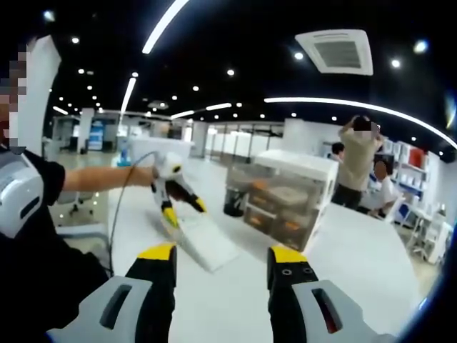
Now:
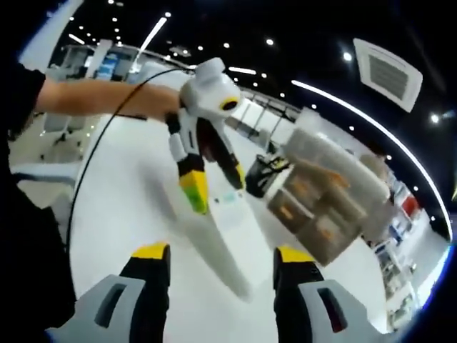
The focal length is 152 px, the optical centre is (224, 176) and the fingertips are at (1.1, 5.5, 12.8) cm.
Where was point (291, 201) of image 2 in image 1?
[257, 211]
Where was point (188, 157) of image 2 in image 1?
[163, 203]
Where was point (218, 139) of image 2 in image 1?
[182, 188]
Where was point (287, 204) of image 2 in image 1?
[255, 214]
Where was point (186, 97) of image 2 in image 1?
[155, 172]
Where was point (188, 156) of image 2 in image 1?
[163, 202]
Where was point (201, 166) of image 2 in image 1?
[170, 205]
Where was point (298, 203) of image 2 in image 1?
[262, 211]
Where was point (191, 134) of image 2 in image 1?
[163, 191]
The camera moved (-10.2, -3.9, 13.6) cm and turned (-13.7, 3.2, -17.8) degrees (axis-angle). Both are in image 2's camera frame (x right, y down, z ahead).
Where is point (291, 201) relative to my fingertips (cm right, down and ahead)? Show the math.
Same point in image 1: (257, 211)
Lens distortion: too large to triangulate
Depth by eye ~ 32.3 cm
Right of the camera ~ 15.4 cm
Down from the camera ~ 5.6 cm
From the fingertips = (right, down, depth) - fingertips = (15.4, 5.6, 32.3) - (1.1, 5.5, 12.8) = (14.3, 0.1, 19.5) cm
Would the fingertips close on that exact spot? no
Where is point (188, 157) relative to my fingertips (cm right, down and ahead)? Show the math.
Same point in image 1: (163, 203)
Lens distortion: too large to triangulate
Depth by eye ~ 16.3 cm
Right of the camera ~ -4.0 cm
Down from the camera ~ -2.1 cm
From the fingertips = (right, down, depth) - fingertips = (-4.0, -2.1, 16.3) - (1.1, 5.5, 12.8) = (-5.1, -7.6, 3.5) cm
Would the fingertips close on that exact spot? no
